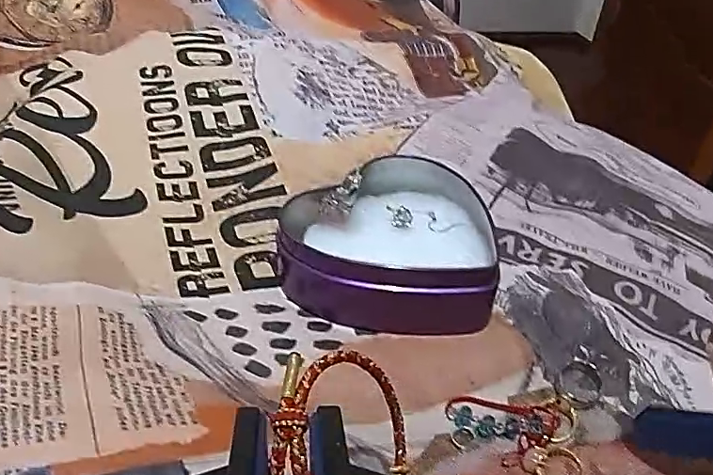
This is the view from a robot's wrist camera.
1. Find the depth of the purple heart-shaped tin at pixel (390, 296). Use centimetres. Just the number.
23.5
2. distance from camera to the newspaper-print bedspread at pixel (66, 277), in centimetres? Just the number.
23.9
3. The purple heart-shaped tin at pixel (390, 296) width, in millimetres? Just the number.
95
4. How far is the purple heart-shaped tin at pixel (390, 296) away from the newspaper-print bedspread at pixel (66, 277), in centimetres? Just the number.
13.9
